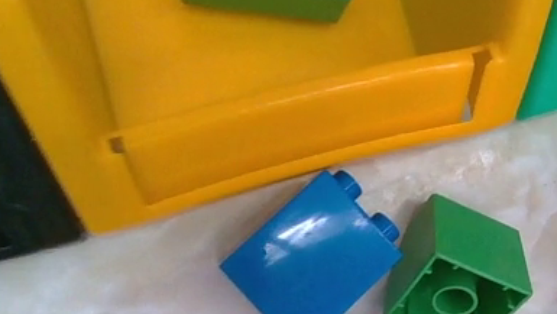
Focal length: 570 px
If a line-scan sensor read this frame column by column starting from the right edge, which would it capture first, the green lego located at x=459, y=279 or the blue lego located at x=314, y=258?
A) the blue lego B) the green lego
B

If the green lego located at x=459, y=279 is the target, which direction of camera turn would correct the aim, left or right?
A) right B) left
A

